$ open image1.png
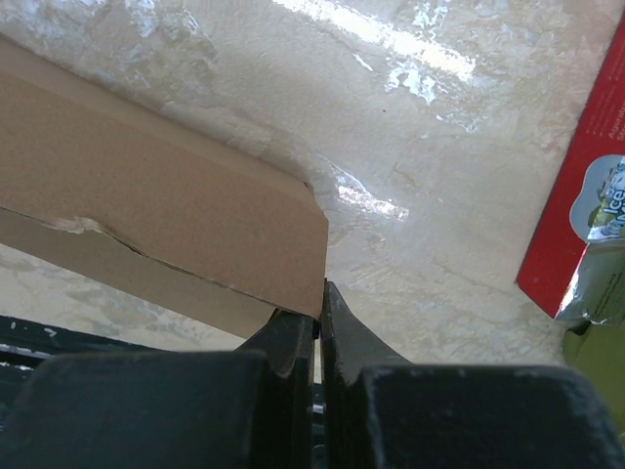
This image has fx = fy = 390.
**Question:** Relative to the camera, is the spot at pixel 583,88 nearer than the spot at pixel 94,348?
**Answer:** yes

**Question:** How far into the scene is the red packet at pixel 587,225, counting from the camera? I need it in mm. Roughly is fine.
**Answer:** In this image, the depth of the red packet at pixel 587,225 is roughly 215 mm.

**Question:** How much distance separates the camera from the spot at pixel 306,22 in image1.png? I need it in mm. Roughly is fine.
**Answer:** The image puts the spot at pixel 306,22 in image1.png at a depth of 196 mm.

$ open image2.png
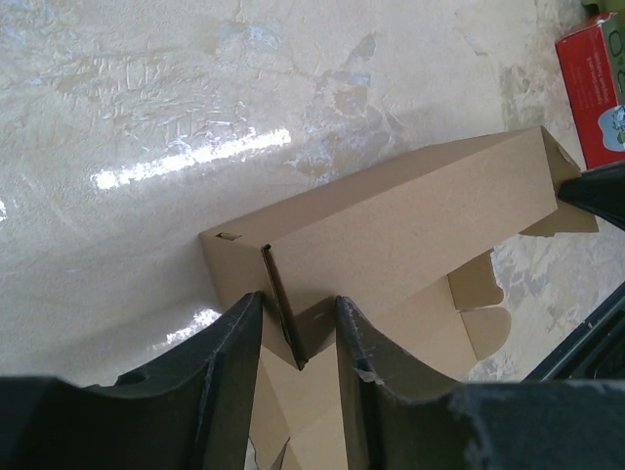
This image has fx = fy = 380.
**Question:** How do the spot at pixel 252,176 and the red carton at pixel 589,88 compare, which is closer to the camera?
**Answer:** Between the red carton at pixel 589,88 and the spot at pixel 252,176, the nearer to the camera turns out to be the spot at pixel 252,176.

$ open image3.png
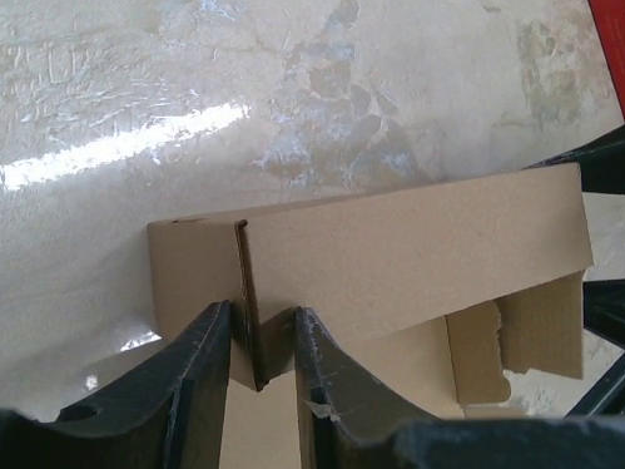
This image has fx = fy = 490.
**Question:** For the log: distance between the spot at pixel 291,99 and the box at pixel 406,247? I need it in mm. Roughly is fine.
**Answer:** The spot at pixel 291,99 and the box at pixel 406,247 are 117 mm apart.

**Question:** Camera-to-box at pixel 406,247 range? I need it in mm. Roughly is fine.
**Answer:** The z-distance from the camera to the box at pixel 406,247 is 171 mm.

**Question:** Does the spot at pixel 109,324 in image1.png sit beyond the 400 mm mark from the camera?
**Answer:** no

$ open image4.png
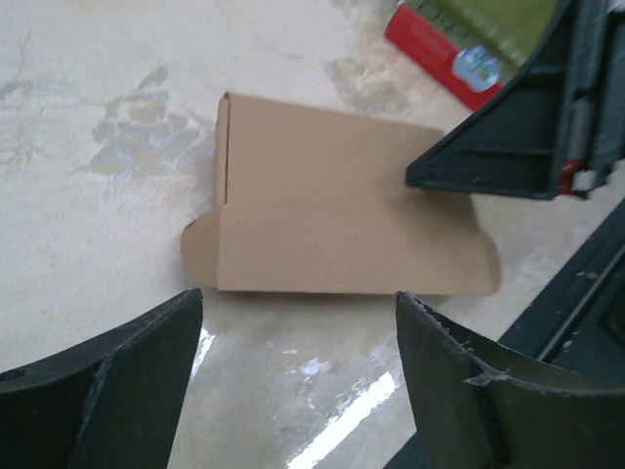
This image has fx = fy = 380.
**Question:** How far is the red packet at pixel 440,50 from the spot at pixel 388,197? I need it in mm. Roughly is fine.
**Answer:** The segment joining the red packet at pixel 440,50 and the spot at pixel 388,197 has a length of 241 mm.

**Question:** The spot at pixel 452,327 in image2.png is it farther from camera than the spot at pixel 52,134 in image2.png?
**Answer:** yes

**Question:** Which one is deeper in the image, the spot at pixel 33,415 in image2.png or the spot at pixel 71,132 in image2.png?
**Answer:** Ranking the spot at pixel 71,132 in image2.png and the spot at pixel 33,415 in image2.png by depth, the farther comes out as the spot at pixel 71,132 in image2.png.

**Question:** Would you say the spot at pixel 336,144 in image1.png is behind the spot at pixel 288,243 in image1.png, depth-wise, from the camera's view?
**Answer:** yes

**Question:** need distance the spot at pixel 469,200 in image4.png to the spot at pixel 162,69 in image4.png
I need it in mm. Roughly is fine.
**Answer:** The spot at pixel 469,200 in image4.png and the spot at pixel 162,69 in image4.png sit about 268 mm from each other.

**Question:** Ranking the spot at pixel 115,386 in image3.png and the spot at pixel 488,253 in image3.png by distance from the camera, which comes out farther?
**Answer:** Given the spot at pixel 115,386 in image3.png and the spot at pixel 488,253 in image3.png, the farther one from the lens is the spot at pixel 488,253 in image3.png.

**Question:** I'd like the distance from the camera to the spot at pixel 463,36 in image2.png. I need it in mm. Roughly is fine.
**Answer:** Along the camera's viewing axis, the spot at pixel 463,36 in image2.png is 319 mm out.

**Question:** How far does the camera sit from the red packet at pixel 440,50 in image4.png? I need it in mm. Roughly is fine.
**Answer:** From the lens, the red packet at pixel 440,50 in image4.png is about 401 mm away.

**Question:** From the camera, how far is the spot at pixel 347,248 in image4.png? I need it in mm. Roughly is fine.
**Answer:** The spot at pixel 347,248 in image4.png lies at roughly 226 mm from the camera.

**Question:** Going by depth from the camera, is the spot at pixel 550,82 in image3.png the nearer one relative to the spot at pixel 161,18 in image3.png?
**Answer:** no

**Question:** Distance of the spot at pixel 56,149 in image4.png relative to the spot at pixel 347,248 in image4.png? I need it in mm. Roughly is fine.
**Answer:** The spot at pixel 347,248 in image4.png and the spot at pixel 56,149 in image4.png sit about 207 mm from each other.

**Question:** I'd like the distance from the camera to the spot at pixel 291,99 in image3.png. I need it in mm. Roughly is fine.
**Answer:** The camera's distance to the spot at pixel 291,99 in image3.png comes out to 251 mm.

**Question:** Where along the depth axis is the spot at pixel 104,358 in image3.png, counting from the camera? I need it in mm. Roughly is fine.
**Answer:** The depth of the spot at pixel 104,358 in image3.png is 200 mm.

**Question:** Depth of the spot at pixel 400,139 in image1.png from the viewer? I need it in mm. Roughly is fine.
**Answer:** Seen from the camera, the spot at pixel 400,139 in image1.png lies at a depth of 224 mm.

